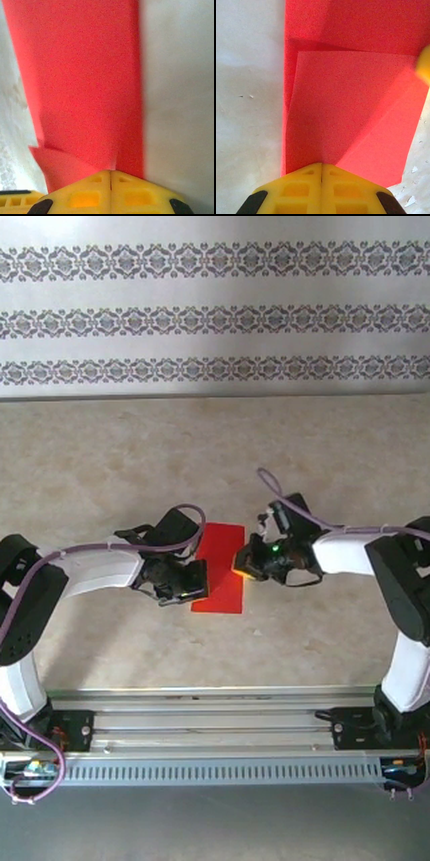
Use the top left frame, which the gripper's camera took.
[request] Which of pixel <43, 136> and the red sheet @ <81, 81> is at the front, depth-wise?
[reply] the red sheet @ <81, 81>
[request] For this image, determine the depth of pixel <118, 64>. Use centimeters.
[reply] about 7.1 cm
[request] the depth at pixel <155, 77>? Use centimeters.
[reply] about 6.2 cm
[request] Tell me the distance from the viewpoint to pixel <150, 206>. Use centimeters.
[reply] about 5.9 cm
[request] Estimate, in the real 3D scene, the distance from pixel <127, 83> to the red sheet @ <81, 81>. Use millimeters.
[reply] about 28 mm
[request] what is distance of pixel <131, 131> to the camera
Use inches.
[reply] about 3.0 in
